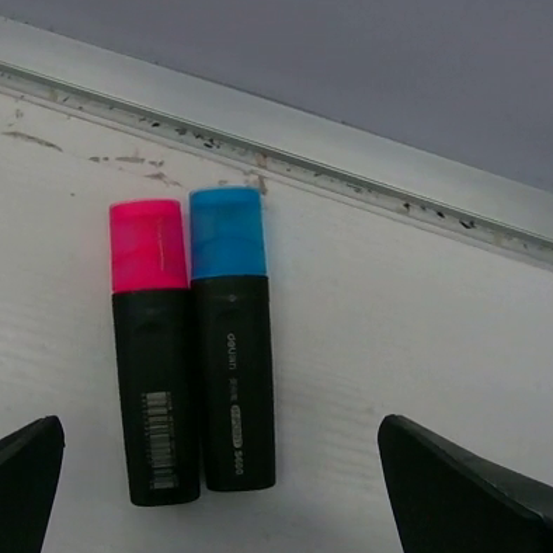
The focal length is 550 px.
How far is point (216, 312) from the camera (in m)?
0.188
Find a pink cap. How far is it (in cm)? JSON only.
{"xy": [146, 226], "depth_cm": 19.0}
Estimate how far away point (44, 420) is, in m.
0.130
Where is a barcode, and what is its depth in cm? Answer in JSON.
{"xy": [159, 407], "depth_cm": 18.7}
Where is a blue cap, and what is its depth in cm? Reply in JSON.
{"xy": [228, 219], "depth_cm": 19.2}
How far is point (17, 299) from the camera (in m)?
0.202
